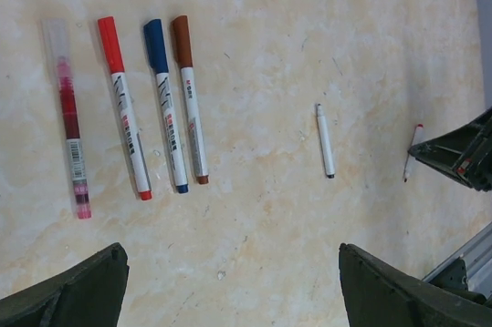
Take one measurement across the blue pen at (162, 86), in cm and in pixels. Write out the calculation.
Real size ~ 13.9 cm
Edge pixels: (151, 21), (180, 193)
Size in pixels = sqrt((180 - 151)**2 + (193 - 21)**2) = 174 px
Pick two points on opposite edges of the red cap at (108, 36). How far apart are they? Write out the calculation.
Real size ~ 3.9 cm
Edge pixels: (104, 17), (116, 72)
Size in pixels = sqrt((116 - 104)**2 + (72 - 17)**2) = 56 px
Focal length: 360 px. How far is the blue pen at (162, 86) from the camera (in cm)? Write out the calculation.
Distance = focal length * real size / size in pixels = 360 * 13.9 / 174 = 28.8 cm
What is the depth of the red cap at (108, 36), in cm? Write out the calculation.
Distance = focal length * real size / size in pixels = 360 * 3.9 / 56 = 25.1 cm
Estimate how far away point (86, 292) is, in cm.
10.8
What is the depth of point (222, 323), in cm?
34.6
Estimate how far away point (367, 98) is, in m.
0.445
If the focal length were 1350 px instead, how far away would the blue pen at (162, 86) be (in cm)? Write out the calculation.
Distance = focal length * real size / size in pixels = 1350 * 13.9 / 174 = 107.8 cm
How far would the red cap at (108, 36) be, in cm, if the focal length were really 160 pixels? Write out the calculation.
Distance = focal length * real size / size in pixels = 160 * 3.9 / 56 = 11.1 cm
